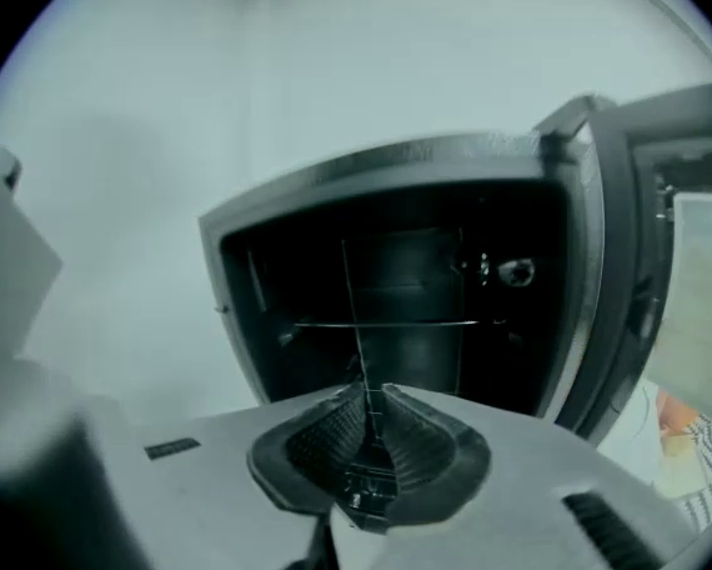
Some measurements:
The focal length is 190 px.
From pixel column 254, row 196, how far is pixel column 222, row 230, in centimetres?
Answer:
Around 5.6 centimetres.
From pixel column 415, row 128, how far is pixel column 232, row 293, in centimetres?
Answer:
Around 48.5 centimetres.
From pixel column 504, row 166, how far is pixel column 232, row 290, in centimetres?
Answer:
Around 28.6 centimetres.
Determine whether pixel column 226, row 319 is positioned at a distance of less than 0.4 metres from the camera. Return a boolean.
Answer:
True
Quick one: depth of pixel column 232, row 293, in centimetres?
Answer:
Around 20.2 centimetres.
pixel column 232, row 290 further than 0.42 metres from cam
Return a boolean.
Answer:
False
